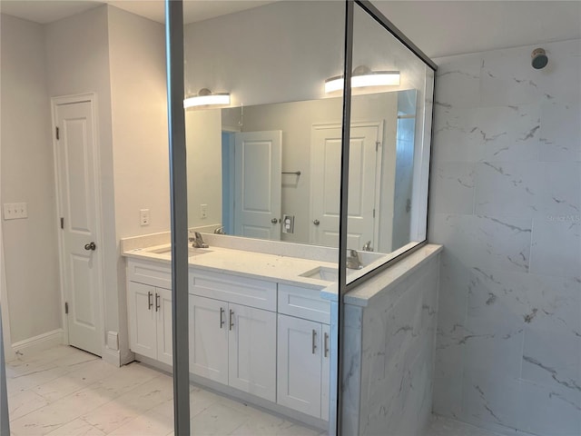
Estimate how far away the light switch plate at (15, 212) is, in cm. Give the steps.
Opposite edges: (3, 211), (27, 211)
Real size ≈ 18.3 cm
Size in the image = 27 - 3 = 24 px
Focal length ≈ 400 px
Distance = focal length * real size / size in the image = 400 * 18.3 / 24 = 305.0 cm
